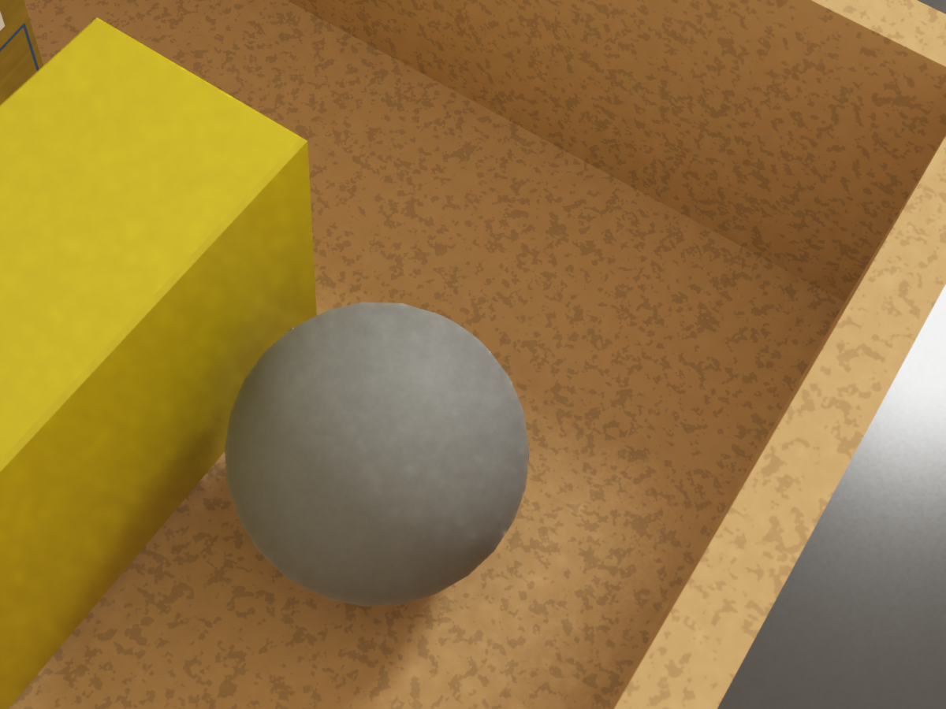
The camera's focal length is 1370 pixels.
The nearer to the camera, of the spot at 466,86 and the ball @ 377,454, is the ball @ 377,454.
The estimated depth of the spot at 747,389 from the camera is 28.2 cm.
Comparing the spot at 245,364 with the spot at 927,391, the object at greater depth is the spot at 927,391.
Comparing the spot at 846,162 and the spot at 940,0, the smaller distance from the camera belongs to the spot at 846,162.
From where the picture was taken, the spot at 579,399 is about 27.8 cm away.
